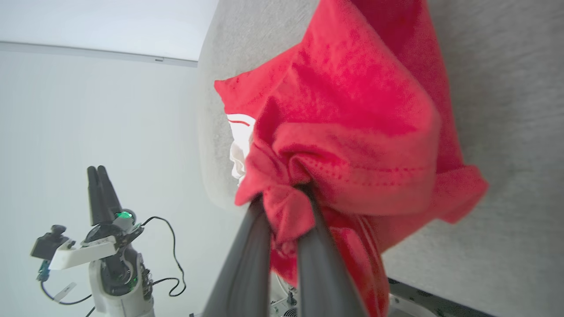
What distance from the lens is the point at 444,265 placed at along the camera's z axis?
0.131 m

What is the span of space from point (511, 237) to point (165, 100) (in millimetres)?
1180

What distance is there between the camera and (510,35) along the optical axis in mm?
91

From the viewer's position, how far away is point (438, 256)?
13.4 cm

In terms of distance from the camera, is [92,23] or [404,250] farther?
[92,23]

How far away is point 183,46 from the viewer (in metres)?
0.925

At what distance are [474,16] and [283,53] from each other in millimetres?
159

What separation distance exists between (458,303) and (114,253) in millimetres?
382

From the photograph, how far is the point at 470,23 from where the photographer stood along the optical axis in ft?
0.337

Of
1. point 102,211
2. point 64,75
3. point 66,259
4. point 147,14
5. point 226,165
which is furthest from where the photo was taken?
point 64,75

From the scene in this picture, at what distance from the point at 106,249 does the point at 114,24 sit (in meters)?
0.839

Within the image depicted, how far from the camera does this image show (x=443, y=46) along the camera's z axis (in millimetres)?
114

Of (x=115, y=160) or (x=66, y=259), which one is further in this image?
(x=115, y=160)

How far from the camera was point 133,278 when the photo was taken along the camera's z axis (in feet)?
1.049

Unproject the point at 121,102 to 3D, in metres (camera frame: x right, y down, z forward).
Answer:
(-0.705, -0.236, 0.939)

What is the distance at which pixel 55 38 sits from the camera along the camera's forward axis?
772mm

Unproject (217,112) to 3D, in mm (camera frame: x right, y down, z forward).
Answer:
(-137, -94, 464)

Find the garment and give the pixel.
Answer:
(352, 109)
